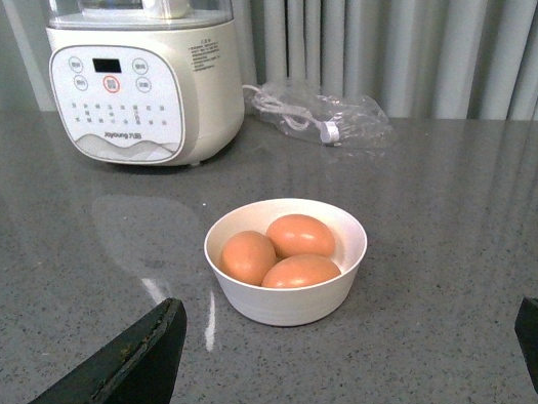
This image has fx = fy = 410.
[request] How far left or right of the fingertips is the white appliance located at (147, 80)? A rough figure will do. Don't use digits.
[reply] Eighteen centimetres left
[request] Give the along-axis distance from the fingertip plane to the white appliance located at (147, 80). A rough figure will do. Don't use digits.
[reply] Thirty-seven centimetres
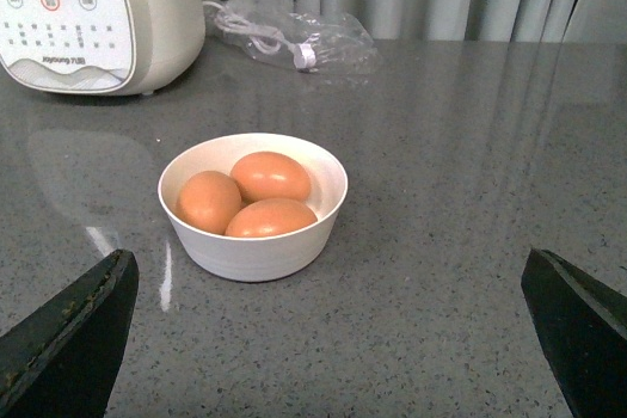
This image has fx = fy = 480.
[request] Give the along-axis distance from the fingertip plane to the white bowl located at (275, 257). A rough figure will do. Don't use digits.
[reply] Thirteen centimetres
